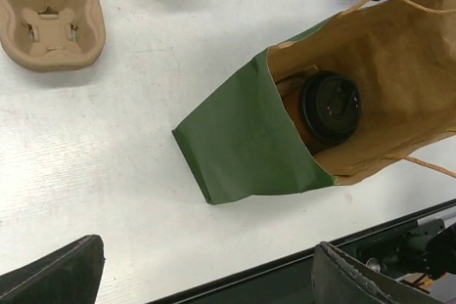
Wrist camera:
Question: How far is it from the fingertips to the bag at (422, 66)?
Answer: 35.6 centimeters

